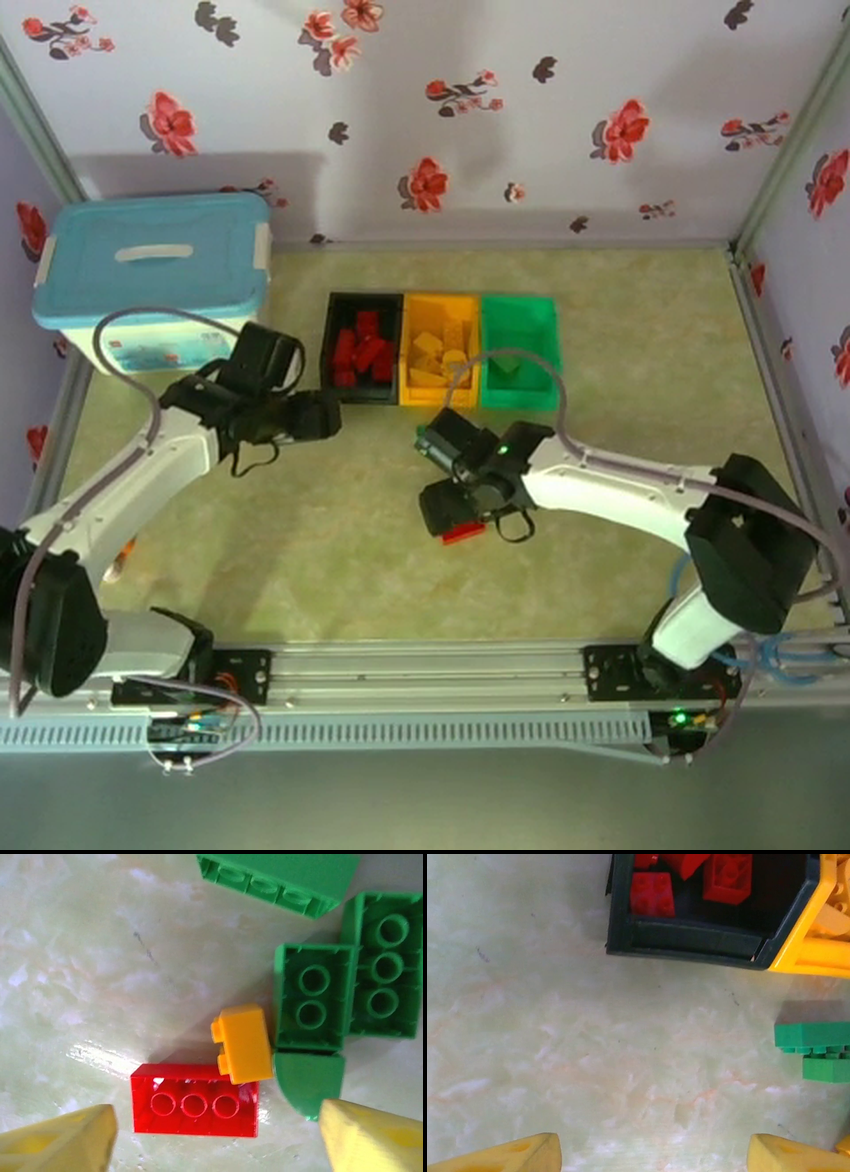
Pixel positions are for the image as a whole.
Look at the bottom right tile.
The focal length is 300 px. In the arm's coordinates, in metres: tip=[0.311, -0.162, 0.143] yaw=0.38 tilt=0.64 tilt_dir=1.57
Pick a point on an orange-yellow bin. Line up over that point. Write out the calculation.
Orange-yellow bin: at (833, 956)
Going straight down, the gripper lands at: (607, 1089)
Gap right in the picture ≈ 0.161 m
Gap up in the picture ≈ 0.101 m
Picture right, in the arm's axes = (cos(yaw), sin(yaw)) = (cos(0.38), sin(0.38)) = (0.929, 0.371)
Picture up, in the arm's axes = (-sin(yaw), cos(yaw)) = (-0.371, 0.929)
Move = gap right * picture right + gap up * picture up = 0.161 * (0.929, 0.371) + 0.101 * (-0.371, 0.929) = (0.112, 0.154) m
New position = tip + move = (0.311, -0.162) + (0.112, 0.154) = (0.423, -0.008) m
Length of the move = sqrt(0.112^2 + 0.154^2) = 0.190 m
Lined up before moving (within 0.02 m)? 0.190 >= 0.02, so no
